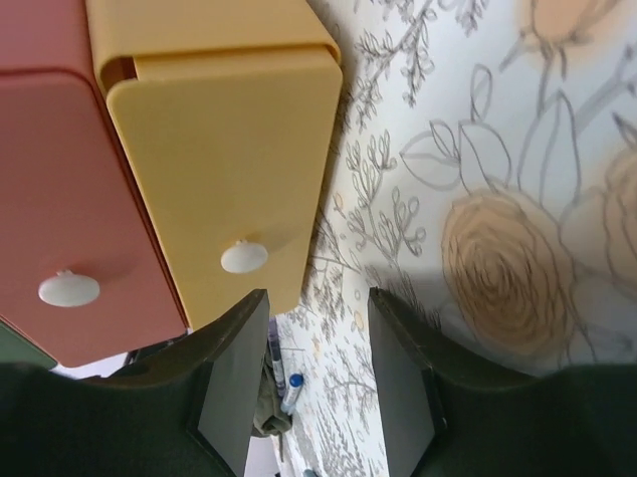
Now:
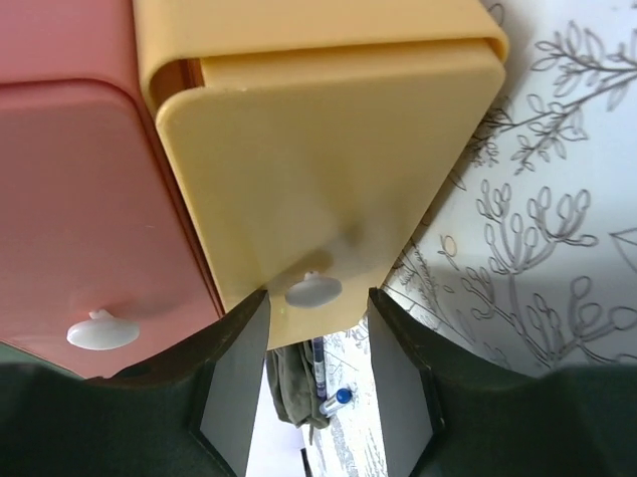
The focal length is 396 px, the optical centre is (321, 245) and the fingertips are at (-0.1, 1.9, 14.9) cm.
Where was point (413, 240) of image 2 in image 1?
[320, 208]
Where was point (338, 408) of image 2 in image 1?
[295, 398]
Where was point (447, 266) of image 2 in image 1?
[339, 218]
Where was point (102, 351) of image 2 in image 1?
[69, 309]
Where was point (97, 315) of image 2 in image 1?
[64, 274]
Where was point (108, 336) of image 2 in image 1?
[72, 293]
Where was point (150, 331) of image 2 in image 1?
[109, 292]
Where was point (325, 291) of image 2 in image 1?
[253, 255]
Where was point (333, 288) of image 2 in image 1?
[259, 252]
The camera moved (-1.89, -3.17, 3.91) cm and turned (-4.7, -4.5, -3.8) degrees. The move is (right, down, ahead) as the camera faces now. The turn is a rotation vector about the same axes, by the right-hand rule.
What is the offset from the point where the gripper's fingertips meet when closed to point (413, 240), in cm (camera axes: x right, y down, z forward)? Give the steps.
In image 1: (320, 208)
Lens distortion: small
Corrected for the turn = (320, 208) rotated by (4.7, 4.5, 3.8) degrees = (355, 176)
Parallax in y = 176 - 240 = -64 px
Pixels from centre = 176 - 245 = -69 px
Depth = (focal length × move down - pixels from centre × move ahead) / parallax = (396 × (-3.17) - (-69) × 3.91) / (-64) = (-1255.32 - (-269.79)) / (-64) = -985.53 / (-64) = 15.4 cm
Right of the camera = (x - centre x) × depth / focal length = (413 - 321) × 15.4 / 396 = 3.6 cm
Down from the camera = (y - centre y) × depth / focal length = (240 - 245) × 15.4 / 396 = -0.2 cm
From the fingertips = (right, down, depth) - fingertips = (3.6, -0.2, 15.4) - (-0.1, 1.9, 14.9) = (3.7, -2.1, 0.5) cm
Between the fingers? no
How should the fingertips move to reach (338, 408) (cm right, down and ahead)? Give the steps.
In image 1: (295, 398)
Lens distortion: small
Corrected for the turn = (295, 398) rotated by (4.7, 4.5, 3.8) degrees = (318, 360)
Parallax in y = 360 - 408 = -48 px
Pixels from centre = 360 - 245 = 115 px
Depth = (focal length × move down - pixels from centre × move ahead) / parallax = (396 × (-3.17) - 115 × 3.91) / (-48) = (-1255.32 - 449.65) / (-48) = -1704.97 / (-48) = 35.5 cm
Right of the camera = (x - centre x) × depth / focal length = (338 - 321) × 35.5 / 396 = 1.5 cm
Down from the camera = (y - centre y) × depth / focal length = (408 - 245) × 35.5 / 396 = 14.6 cm
From the fingertips = (right, down, depth) - fingertips = (1.5, 14.6, 35.5) - (-0.1, 1.9, 14.9) = (1.6, 12.7, 20.6) cm
Between the fingers? no
